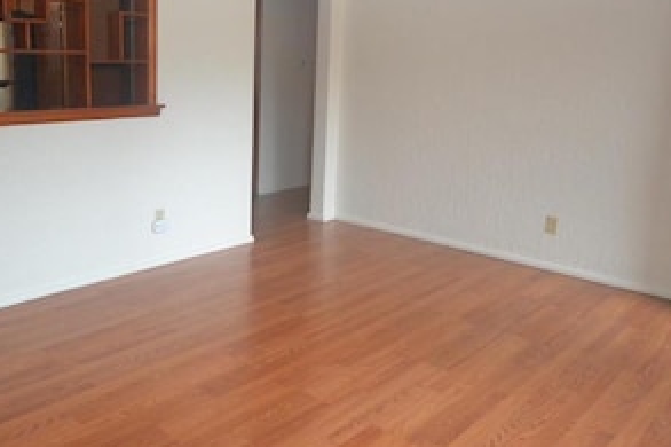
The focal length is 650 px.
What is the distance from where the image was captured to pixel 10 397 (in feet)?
8.36

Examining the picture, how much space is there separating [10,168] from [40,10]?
956mm

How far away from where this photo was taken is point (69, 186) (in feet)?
11.6

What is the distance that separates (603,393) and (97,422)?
208cm

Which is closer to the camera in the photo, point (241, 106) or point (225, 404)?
point (225, 404)

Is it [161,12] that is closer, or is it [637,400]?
[637,400]

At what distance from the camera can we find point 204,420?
2509 mm

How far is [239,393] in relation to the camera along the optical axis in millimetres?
2719

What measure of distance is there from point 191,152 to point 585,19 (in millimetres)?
2625

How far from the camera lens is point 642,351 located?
3388mm

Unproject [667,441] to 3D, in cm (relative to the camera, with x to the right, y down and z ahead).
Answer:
(121, 79, 265)

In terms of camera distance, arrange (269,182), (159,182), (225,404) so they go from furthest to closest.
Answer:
(269,182)
(159,182)
(225,404)

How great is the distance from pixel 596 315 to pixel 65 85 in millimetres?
3298

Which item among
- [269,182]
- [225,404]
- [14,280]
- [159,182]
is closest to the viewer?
[225,404]

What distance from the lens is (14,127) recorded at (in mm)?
3219

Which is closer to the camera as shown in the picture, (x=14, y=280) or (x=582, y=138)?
(x=14, y=280)

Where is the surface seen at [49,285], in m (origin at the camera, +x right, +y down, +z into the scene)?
(-1.63, 0.34, 3.55)

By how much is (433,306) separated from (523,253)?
113 cm

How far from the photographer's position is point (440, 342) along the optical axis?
3335mm

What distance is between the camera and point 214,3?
409 cm

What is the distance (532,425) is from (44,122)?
9.05 ft

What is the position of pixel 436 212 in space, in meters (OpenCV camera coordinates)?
(0.72, -0.11, 4.98)

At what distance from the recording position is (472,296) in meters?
3.97
